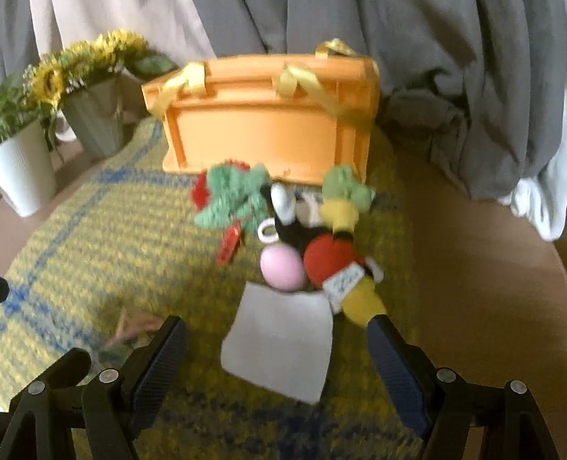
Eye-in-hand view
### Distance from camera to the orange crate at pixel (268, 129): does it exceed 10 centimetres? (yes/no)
Yes

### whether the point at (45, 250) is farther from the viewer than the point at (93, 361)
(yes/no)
Yes

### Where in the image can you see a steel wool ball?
Not in this picture

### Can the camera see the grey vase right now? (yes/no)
Yes

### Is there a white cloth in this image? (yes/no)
Yes

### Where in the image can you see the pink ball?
(282, 268)

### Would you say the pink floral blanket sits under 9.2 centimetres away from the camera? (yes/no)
No pink floral blanket in this image

